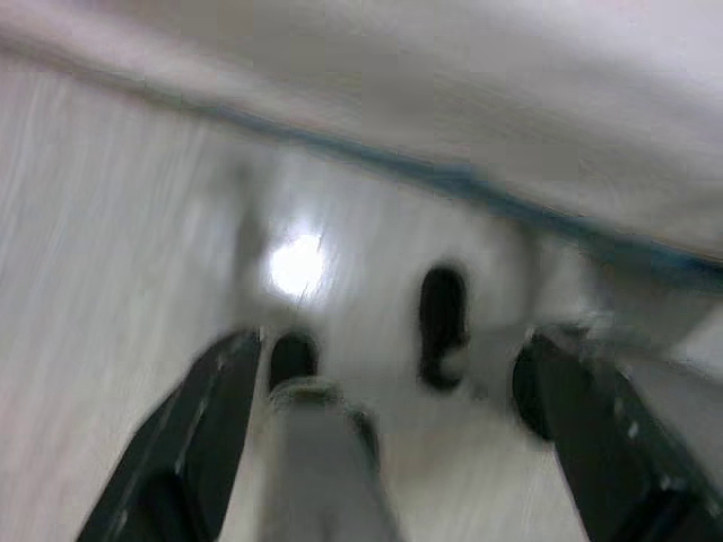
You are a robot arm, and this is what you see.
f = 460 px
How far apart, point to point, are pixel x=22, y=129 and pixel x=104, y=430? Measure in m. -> roughly 0.395 m
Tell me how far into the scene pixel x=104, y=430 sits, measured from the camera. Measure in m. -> roughly 0.599 m
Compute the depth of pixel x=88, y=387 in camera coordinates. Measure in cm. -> roughly 59.5 cm
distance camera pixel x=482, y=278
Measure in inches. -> roughly 26.4 in
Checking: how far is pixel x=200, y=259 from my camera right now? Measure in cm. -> roughly 60.3 cm
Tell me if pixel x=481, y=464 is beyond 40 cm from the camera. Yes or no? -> yes
